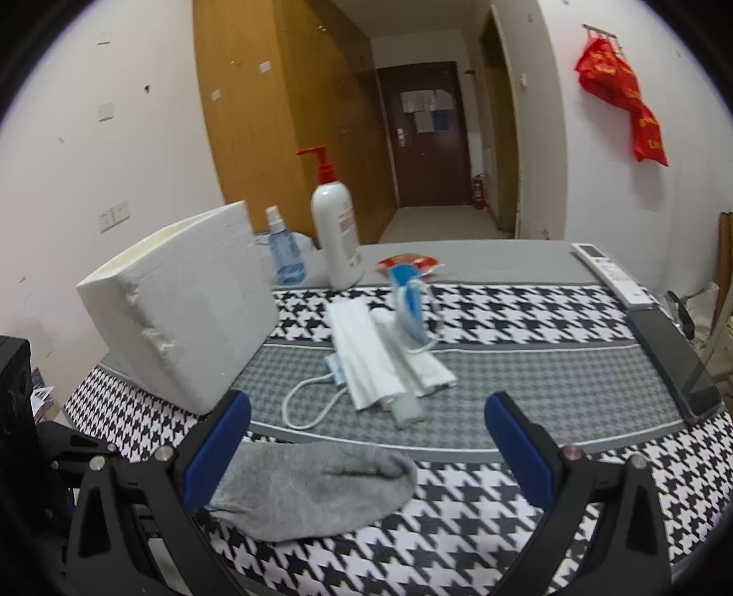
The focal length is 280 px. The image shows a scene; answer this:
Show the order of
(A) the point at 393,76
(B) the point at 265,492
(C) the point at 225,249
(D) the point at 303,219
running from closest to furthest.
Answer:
(B) the point at 265,492
(C) the point at 225,249
(D) the point at 303,219
(A) the point at 393,76

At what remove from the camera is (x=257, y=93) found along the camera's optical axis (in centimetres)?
105.8

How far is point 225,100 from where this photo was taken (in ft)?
3.578

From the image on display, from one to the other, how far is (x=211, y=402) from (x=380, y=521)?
18.9 cm

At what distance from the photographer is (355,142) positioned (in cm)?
203.5

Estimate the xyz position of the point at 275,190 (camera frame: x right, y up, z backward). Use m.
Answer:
(-0.504, 0.669, -1.382)

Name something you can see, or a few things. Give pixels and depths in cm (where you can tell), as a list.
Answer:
- remote (609, 271)
- dark phone (674, 361)
- blue mask (407, 302): 21.4 cm
- spray bottle (284, 252): 42.1 cm
- red packet (407, 263)
- white foam box (183, 302): 20.4 cm

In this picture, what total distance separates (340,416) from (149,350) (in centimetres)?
17.4

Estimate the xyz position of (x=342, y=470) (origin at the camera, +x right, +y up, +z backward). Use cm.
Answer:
(-1.7, -10.8, -17.0)

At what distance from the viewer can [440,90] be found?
264.6 cm

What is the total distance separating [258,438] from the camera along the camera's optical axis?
20.6 cm

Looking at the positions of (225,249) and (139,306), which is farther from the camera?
(225,249)

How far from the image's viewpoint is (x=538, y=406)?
182 millimetres

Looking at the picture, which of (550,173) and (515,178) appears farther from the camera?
(515,178)

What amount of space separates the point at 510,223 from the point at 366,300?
265.5 cm

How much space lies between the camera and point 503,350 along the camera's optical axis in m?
0.242

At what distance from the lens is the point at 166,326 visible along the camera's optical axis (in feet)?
0.615

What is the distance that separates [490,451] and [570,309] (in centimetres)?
21.0
